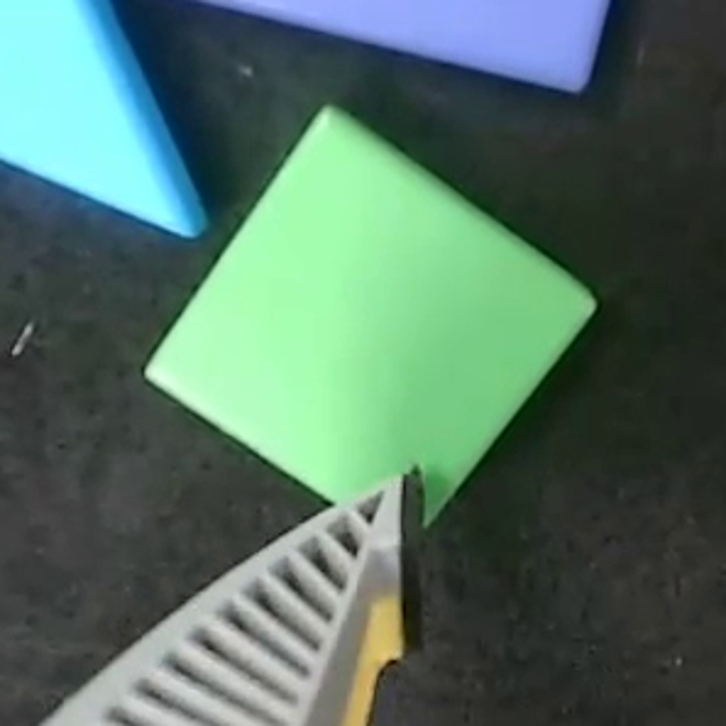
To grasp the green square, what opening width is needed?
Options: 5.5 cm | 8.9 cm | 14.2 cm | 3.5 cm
3.5 cm

